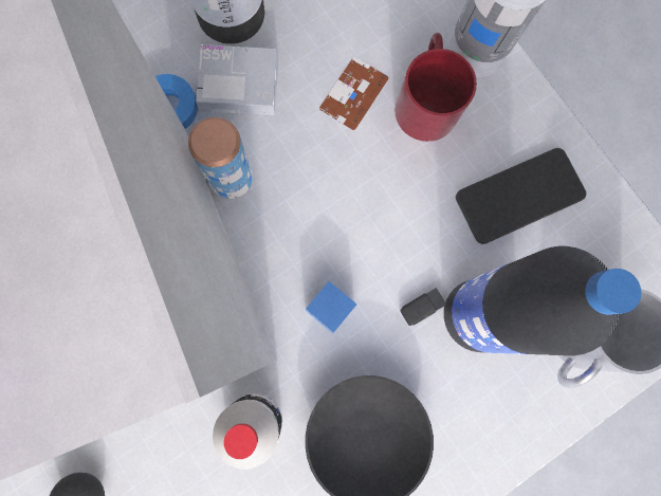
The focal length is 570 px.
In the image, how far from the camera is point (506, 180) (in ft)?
2.326

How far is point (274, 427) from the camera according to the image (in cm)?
55.7

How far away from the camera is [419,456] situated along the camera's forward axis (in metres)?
0.631

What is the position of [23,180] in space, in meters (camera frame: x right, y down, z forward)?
(-0.108, -0.024, 0.200)

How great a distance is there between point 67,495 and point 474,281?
0.477 m

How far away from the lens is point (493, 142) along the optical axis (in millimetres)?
726

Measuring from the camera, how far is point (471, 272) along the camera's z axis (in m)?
0.696

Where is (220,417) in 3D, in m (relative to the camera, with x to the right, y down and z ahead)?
(-0.108, 0.166, 0.557)

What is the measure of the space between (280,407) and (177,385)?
19.31 inches

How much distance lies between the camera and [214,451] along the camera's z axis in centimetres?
64.9

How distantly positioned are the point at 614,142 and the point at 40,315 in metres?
1.489

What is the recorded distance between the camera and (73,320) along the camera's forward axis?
0.631 ft

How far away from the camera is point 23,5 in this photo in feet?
0.692

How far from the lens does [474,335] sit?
0.588 meters

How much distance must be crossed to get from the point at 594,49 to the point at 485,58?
37.25 inches

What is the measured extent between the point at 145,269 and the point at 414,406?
19.58 inches

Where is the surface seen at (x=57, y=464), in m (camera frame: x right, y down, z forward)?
(-0.309, 0.245, 0.640)

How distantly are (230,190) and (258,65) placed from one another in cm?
16.6
